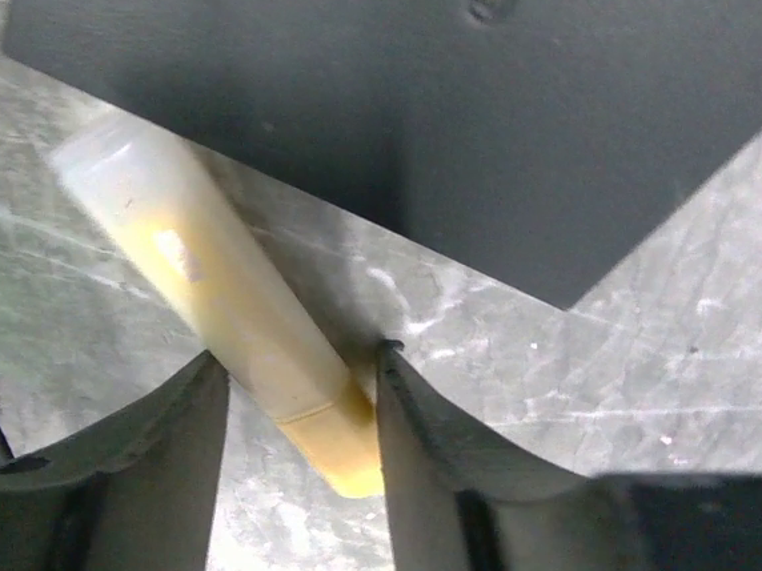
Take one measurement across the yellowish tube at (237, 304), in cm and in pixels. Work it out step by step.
True span: about 2.2 cm
Endpoints: (201, 337), (275, 270)
Span in pixels = sqrt((275 - 201)^2 + (337 - 270)^2) = 100 px
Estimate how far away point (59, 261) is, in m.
0.132
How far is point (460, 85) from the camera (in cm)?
7.8
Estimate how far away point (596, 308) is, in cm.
13.8
